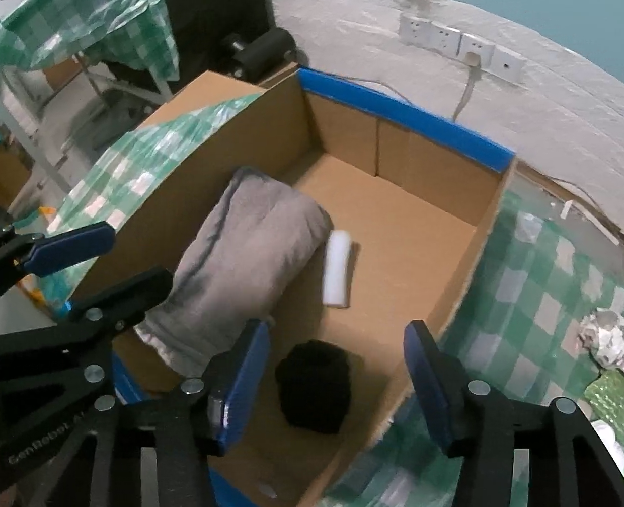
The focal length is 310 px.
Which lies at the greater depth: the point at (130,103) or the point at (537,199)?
the point at (130,103)

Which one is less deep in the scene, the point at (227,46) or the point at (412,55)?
the point at (412,55)

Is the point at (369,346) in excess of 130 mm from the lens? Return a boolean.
true

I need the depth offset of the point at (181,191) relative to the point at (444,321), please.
93 mm

